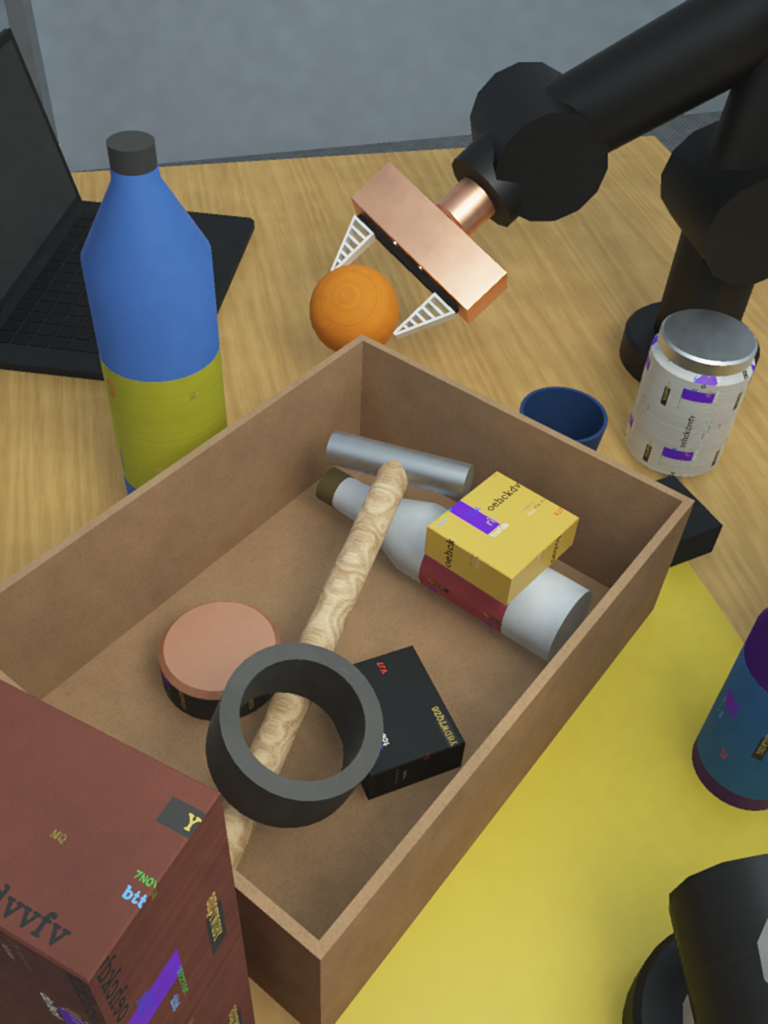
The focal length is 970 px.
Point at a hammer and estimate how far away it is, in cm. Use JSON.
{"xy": [346, 582], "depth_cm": 67.3}
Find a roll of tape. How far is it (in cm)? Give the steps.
Pixel: (312, 684)
Edge pixels: (258, 822), (331, 651)
Size in the image = √((331 − 258)² + (822 − 651)²) = 186 px
Actual size ≈ 10.8 cm
Distance = focal length × actual size / size in the image = 970 × 10.8 / 186 = 56.3 cm
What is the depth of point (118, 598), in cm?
69.5
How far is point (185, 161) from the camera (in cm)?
313.1
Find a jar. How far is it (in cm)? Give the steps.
Pixel: (690, 392)
Edge pixels: (642, 377), (738, 409)
Size in the image = √((738 − 642)² + (409 − 377)²) = 101 px
Actual size ≈ 8.4 cm
Distance = focal length × actual size / size in the image = 970 × 8.4 / 101 = 80.7 cm
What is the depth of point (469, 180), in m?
0.877
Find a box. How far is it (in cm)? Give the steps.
Pixel: (409, 724)
Edge pixels: (374, 657), (419, 781)
Size in the image = √((419 − 374)² + (781 − 657)²) = 132 px
Actual size ≈ 9.0 cm
Distance = focal length × actual size / size in the image = 970 × 9.0 / 132 = 66.1 cm
